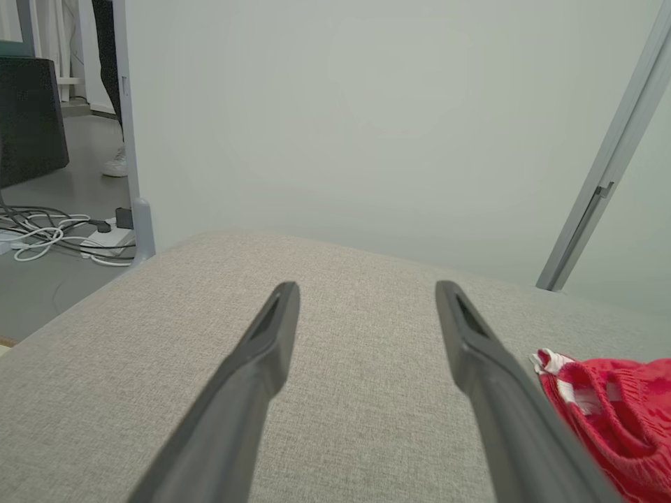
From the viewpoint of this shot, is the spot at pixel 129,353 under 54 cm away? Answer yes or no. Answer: Yes.
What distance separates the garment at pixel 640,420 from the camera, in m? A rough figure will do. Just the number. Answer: 0.19
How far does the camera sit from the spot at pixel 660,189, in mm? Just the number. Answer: 616
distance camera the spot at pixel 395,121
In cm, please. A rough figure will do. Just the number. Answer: 68
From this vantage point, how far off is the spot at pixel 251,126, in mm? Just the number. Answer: 756
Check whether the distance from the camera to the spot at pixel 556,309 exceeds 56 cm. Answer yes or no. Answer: No.
